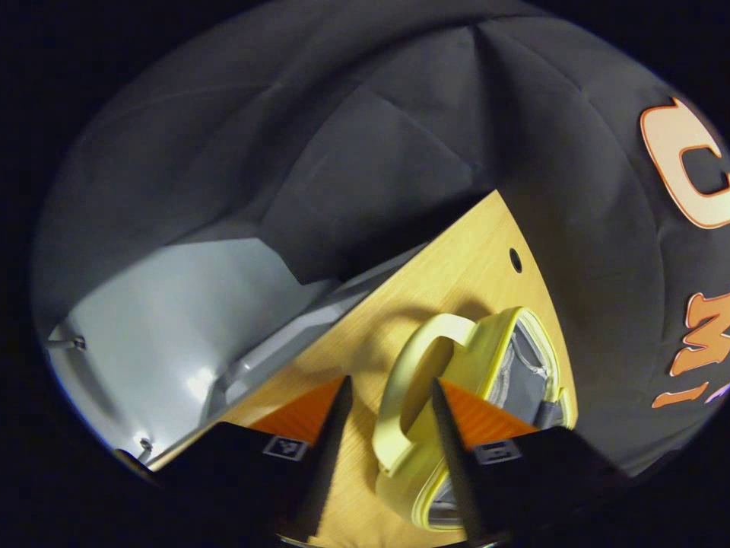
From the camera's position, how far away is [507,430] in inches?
2.65

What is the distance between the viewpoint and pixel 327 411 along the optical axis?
0.091 meters

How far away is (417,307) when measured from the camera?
0.740 ft

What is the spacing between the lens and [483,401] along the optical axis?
99mm

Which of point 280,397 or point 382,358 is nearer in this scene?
point 280,397

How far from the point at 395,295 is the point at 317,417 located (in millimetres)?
148

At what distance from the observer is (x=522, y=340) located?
24.9 cm

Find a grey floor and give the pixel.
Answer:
(176, 319)

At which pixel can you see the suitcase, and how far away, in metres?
(496, 358), 0.156 metres

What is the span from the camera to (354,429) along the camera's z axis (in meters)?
0.150

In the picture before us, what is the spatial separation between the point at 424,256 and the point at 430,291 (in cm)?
4.4

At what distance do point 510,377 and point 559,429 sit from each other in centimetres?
22.4

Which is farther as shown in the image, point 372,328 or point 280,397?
point 372,328

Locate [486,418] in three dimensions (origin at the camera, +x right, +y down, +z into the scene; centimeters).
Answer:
(5.2, 7.4, 8.1)

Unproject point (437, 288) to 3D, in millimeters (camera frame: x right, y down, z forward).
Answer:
(78, 18, 253)

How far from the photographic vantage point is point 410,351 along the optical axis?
0.153 m

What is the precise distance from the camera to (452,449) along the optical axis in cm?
6.7

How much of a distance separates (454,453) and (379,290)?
0.156 meters
